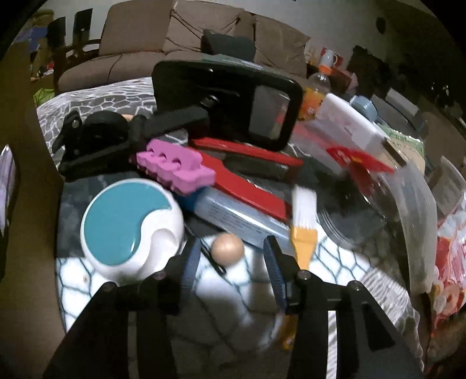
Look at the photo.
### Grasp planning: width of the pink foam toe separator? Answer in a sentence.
The span of the pink foam toe separator from edge to edge is 1.3 in.

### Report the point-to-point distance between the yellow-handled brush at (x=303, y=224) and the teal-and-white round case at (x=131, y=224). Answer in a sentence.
A straight line from the yellow-handled brush to the teal-and-white round case would be 4.8 in long.

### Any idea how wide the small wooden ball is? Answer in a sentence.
Side to side, the width of the small wooden ball is about 0.9 in.

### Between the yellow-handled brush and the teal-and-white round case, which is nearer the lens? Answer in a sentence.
Measured from the camera, the closer of the teal-and-white round case and the yellow-handled brush is the teal-and-white round case.

